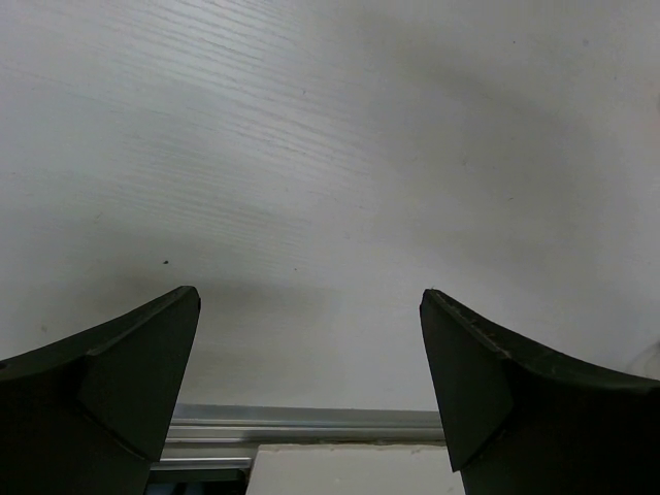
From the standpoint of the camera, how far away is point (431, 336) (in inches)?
5.38

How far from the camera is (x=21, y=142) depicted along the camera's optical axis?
19.6 centimetres

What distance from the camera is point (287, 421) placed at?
0.302m

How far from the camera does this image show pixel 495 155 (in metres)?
0.284

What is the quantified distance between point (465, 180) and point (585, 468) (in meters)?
0.244

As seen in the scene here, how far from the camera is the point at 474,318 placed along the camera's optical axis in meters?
0.112

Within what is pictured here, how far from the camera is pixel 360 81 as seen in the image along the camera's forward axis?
239 mm

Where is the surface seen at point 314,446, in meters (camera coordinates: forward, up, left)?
(0.308, -0.149, 0.006)

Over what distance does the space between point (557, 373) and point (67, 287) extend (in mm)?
236

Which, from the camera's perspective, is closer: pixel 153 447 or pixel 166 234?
pixel 153 447

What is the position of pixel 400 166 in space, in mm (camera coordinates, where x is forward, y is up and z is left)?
(263, 55, -51)

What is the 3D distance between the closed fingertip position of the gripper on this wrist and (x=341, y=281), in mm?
127

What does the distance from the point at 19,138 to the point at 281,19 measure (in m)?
0.145

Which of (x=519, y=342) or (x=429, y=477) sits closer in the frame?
(x=519, y=342)

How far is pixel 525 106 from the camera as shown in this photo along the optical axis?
11.02 inches

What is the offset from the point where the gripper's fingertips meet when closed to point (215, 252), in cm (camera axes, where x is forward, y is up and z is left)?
(9.2, 1.6, 5.9)

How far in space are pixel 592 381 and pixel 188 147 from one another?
0.209 meters

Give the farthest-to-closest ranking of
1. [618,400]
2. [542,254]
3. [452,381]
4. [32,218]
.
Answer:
[542,254] → [32,218] → [452,381] → [618,400]

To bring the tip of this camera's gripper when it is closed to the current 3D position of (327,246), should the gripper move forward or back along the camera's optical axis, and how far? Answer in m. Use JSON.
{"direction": "forward", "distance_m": 0.115}

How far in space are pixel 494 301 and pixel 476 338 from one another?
9.83 inches

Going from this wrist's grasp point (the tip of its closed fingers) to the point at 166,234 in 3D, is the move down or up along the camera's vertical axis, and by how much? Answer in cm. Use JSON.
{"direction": "up", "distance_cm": 2.6}

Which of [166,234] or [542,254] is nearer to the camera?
[166,234]

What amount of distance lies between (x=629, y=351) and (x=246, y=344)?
1.259 ft

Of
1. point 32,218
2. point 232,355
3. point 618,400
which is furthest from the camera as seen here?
point 232,355

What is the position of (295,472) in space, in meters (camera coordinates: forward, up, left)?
(0.306, -0.168, 0.020)

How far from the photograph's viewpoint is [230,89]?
218 millimetres

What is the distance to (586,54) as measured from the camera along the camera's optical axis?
0.929ft
